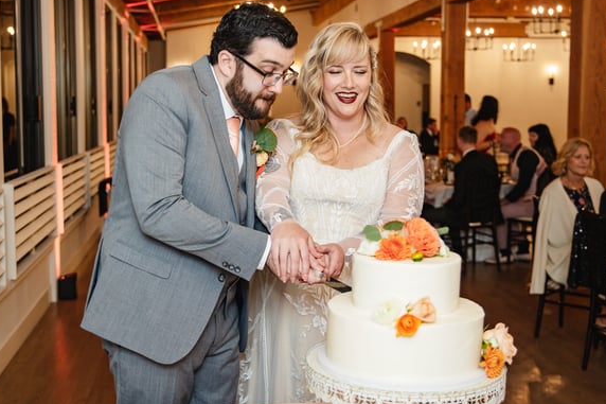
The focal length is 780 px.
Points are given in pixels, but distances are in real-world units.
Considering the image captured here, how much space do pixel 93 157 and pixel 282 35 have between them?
26.0 ft

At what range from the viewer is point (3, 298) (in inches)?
200

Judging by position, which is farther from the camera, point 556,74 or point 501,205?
point 556,74

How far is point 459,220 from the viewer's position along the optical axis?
8341 millimetres

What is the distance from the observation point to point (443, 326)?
5.37 feet

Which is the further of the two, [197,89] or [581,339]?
[581,339]

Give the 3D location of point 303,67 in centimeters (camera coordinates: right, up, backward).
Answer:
(0, 49, -282)

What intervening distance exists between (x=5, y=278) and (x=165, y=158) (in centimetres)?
321

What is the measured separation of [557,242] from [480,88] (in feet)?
49.8

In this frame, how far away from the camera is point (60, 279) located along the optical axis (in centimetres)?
711

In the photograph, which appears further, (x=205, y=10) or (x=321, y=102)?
(x=205, y=10)

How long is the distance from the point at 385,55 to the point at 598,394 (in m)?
11.1

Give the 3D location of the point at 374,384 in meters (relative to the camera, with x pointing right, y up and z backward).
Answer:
(0.15, -0.38, -1.63)

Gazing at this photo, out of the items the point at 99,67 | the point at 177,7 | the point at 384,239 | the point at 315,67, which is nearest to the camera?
the point at 384,239

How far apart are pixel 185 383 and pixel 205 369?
0.49ft

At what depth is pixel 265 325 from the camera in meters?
3.02

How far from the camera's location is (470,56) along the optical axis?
20.2 meters

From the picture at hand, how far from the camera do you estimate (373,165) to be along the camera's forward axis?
286 centimetres

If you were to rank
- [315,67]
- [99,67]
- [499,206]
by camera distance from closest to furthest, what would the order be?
[315,67], [499,206], [99,67]

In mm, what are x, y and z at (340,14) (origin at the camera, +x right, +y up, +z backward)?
(899, 4485, -18602)

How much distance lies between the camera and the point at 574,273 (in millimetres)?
5281

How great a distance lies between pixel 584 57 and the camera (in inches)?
280

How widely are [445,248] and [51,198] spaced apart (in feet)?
17.9
